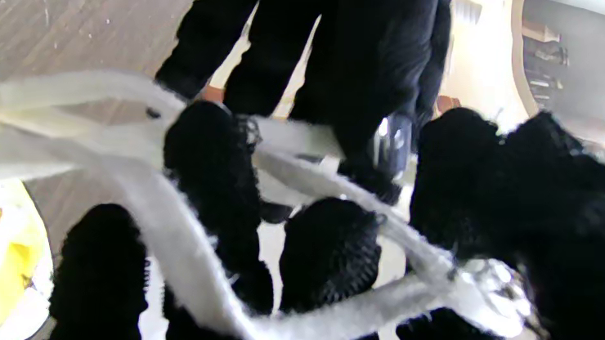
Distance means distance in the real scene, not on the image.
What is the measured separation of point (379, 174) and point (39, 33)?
0.239 metres

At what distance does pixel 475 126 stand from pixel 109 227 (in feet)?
0.257

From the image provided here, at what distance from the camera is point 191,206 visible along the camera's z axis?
0.084m

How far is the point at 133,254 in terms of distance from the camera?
9.4 cm

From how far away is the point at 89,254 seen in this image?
0.299ft

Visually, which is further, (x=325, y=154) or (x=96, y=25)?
(x=96, y=25)

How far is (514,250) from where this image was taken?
7.1 cm

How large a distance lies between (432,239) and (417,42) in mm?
52

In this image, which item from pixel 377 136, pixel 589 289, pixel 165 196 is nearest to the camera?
pixel 589 289

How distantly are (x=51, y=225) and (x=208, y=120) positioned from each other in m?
0.292

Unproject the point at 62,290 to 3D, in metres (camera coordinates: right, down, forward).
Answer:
(-0.051, 0.026, 0.090)

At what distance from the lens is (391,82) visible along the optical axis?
0.116 meters

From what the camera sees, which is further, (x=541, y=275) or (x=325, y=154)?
(x=325, y=154)

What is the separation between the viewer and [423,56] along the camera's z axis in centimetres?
12.0

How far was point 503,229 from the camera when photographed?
73 millimetres

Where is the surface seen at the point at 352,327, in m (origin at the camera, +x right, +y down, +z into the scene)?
(0.010, 0.031, 0.087)

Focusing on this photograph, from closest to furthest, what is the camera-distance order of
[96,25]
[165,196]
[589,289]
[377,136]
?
1. [589,289]
2. [165,196]
3. [377,136]
4. [96,25]

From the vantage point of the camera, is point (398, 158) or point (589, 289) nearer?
point (589, 289)

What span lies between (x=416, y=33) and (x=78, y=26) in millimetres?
272

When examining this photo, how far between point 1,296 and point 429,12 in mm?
197

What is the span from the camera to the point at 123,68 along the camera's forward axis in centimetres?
41.1

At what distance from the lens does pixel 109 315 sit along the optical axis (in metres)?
0.090

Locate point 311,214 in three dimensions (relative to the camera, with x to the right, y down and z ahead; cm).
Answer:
(0.2, 1.0, 9.5)
